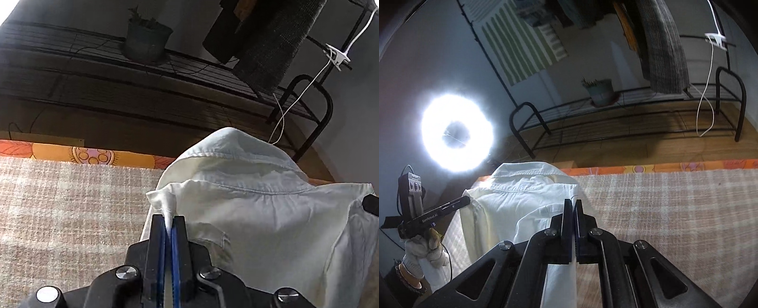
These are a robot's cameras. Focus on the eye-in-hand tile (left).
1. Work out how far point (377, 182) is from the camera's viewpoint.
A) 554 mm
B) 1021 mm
B) 1021 mm
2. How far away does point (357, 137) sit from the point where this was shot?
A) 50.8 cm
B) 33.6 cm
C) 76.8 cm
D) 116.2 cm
D) 116.2 cm
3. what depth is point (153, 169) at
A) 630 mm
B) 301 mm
B) 301 mm
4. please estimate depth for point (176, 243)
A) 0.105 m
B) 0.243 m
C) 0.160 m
A) 0.105 m
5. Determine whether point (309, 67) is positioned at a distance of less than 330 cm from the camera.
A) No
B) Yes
B) Yes
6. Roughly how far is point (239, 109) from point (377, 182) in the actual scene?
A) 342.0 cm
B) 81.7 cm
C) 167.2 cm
B) 81.7 cm
